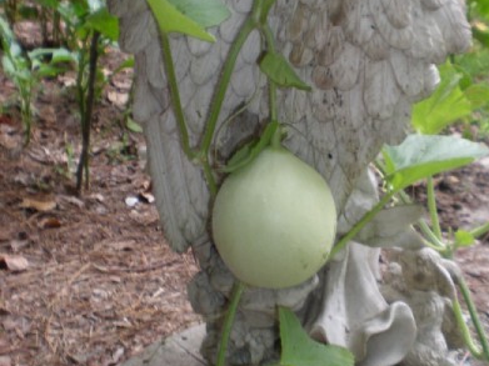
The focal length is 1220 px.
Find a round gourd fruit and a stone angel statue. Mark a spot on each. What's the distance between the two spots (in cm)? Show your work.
Round gourd fruit: at (274, 220), depth ≈ 84.8 cm
Stone angel statue: at (328, 125), depth ≈ 91.3 cm
Gap across the image ≈ 7.7 cm
Depth gap = 91.3 - 84.8 = 6.5 cm
Distance = √(gap across the image² + depth gap²) = √(7.7² + 6.5²) = 10.1 cm
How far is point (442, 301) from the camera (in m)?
1.06
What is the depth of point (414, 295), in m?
1.06
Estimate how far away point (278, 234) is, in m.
0.85
